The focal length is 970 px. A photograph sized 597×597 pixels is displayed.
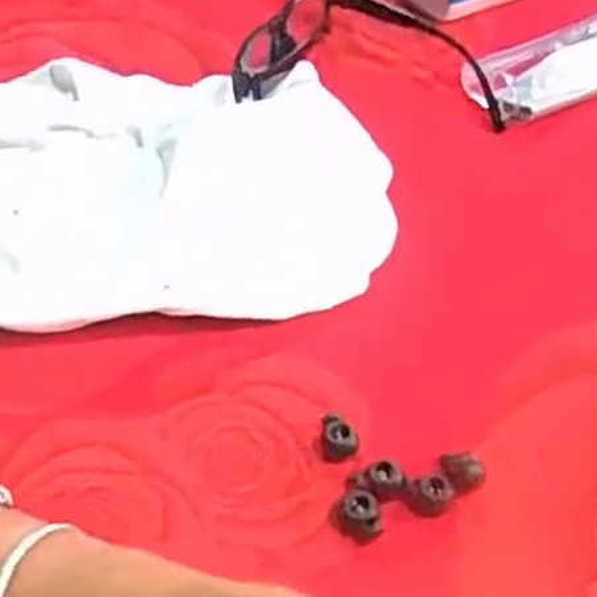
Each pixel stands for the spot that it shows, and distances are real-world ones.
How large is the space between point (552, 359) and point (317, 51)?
0.24 meters

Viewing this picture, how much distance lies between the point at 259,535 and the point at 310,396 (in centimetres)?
6.4

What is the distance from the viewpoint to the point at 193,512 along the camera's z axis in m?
0.38

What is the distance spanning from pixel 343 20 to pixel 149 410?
0.918 ft

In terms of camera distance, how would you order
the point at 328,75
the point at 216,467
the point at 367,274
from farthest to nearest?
1. the point at 328,75
2. the point at 367,274
3. the point at 216,467

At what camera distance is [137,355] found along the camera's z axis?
41.7 centimetres

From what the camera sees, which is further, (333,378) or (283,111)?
(283,111)

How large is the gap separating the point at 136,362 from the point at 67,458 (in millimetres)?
49

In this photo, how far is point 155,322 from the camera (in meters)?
0.42

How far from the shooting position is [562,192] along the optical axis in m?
0.47

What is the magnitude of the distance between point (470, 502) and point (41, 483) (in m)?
0.17

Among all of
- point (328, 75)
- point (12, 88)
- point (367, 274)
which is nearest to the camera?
point (367, 274)

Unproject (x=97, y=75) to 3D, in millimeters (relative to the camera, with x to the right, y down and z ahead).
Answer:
(-105, -117, 513)

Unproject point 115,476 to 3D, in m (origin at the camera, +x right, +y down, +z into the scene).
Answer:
(-0.070, 0.069, 0.383)

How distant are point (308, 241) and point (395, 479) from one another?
124 millimetres

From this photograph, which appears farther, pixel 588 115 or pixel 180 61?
pixel 180 61

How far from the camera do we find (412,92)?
21.02 inches

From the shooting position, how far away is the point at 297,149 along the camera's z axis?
18.16 inches

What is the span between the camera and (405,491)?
0.37 m

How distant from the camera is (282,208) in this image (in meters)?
0.45

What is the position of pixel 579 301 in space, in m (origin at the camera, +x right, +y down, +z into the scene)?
(0.127, 0.002, 0.430)

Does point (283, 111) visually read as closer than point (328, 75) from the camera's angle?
Yes

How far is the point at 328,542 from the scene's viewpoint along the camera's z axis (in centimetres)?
36.7
